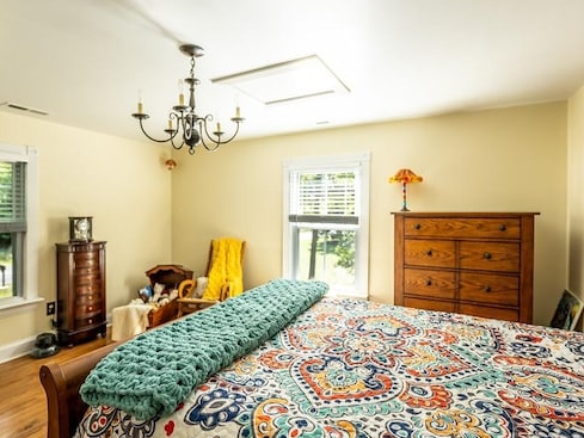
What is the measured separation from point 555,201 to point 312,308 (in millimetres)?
2375

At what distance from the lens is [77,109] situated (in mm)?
3017

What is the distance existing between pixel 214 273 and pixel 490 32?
3.48m

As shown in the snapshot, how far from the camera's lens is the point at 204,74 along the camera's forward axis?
231 centimetres

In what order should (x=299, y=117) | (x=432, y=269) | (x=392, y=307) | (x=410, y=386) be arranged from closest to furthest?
(x=410, y=386) → (x=392, y=307) → (x=432, y=269) → (x=299, y=117)

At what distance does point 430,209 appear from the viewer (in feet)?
11.2

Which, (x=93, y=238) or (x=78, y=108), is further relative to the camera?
(x=93, y=238)

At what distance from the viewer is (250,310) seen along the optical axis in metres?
1.92

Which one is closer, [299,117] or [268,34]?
[268,34]

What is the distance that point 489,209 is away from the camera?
3192 millimetres

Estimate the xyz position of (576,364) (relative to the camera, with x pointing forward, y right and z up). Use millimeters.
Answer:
(1516, 1226, -631)

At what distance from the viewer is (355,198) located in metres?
3.76

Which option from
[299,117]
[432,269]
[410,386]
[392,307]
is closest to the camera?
[410,386]

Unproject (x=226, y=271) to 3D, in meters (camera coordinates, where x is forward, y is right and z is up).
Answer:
(4.16, -0.83, -0.65)

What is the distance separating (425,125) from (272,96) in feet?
5.38

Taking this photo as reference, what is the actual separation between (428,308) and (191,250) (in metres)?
3.19

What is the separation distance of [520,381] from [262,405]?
3.36 ft

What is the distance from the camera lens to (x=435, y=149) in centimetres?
338

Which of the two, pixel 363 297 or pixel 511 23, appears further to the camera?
pixel 363 297

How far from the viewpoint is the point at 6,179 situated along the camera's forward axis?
315cm

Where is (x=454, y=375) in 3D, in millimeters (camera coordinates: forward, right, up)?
(1417, 663, -642)

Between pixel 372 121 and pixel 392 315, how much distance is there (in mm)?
2143

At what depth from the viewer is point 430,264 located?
2857mm
